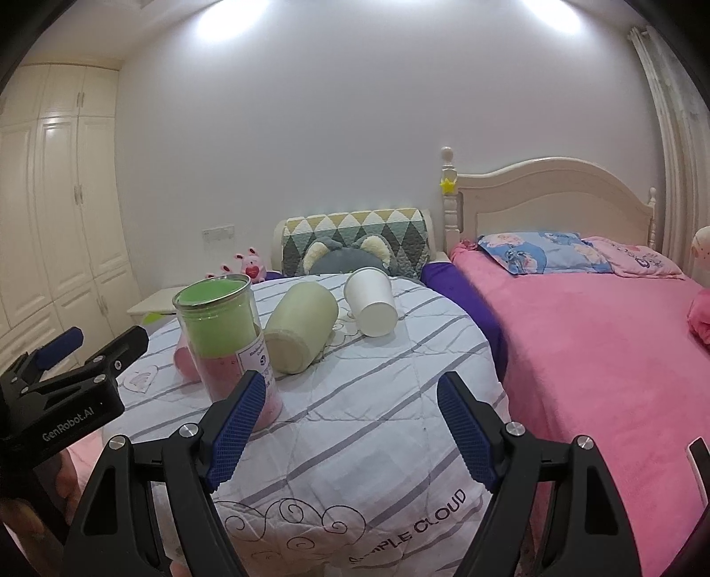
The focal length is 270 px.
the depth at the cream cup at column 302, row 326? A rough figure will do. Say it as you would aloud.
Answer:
twenty-nine centimetres
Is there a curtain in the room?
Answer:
Yes, a light-coloured curtain hangs at the right side of the room.
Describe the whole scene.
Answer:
This is a bedroom with pale walls, tall cream cabinets on the left and a bed with pink bedding on the right. In the middle is a rounded surface covered in a white cloth with grey stripes, holding several cup-like containers. Black gripper parts with blue pads are in the foreground.
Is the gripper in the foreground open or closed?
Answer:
It is open.
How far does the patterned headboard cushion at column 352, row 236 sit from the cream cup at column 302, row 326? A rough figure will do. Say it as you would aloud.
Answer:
ninety-four centimetres
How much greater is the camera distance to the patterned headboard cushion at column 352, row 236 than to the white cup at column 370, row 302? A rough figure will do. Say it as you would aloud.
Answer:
eighty-four centimetres
